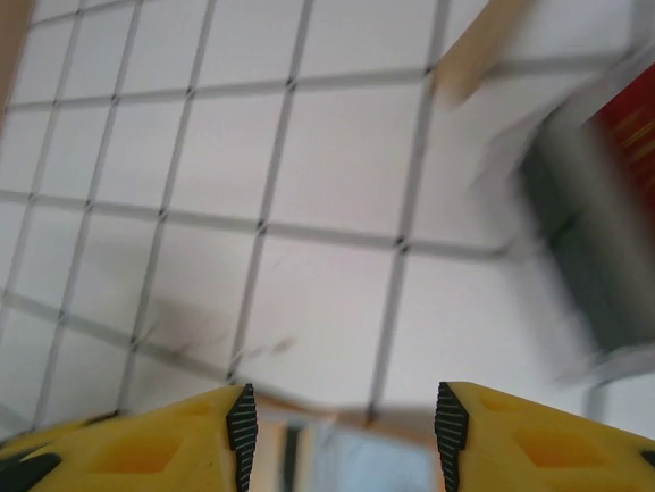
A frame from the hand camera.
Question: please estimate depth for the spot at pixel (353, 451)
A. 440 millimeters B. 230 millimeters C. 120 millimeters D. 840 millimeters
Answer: B. 230 millimeters

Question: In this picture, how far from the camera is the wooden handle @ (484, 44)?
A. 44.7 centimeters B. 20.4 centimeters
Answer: B. 20.4 centimeters

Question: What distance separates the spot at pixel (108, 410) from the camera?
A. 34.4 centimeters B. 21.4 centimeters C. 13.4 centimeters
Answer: A. 34.4 centimeters

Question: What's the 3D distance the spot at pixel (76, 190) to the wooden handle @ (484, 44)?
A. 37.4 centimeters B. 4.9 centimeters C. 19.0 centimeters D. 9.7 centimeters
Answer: A. 37.4 centimeters

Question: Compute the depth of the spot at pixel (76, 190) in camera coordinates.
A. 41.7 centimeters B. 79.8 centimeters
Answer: A. 41.7 centimeters

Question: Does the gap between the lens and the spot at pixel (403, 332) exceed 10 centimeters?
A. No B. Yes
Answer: B. Yes

